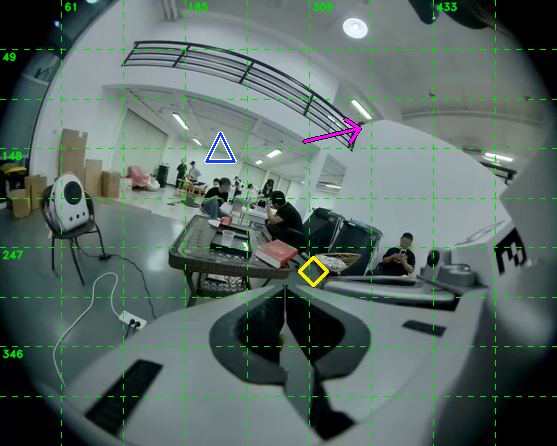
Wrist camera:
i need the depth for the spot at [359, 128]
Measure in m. Maybe 2.85 meters.
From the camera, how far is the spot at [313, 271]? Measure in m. Around 2.19 meters.
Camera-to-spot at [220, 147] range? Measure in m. Estimated at 4.42 meters.
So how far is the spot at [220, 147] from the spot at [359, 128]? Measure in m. Best guess: 4.78 meters.
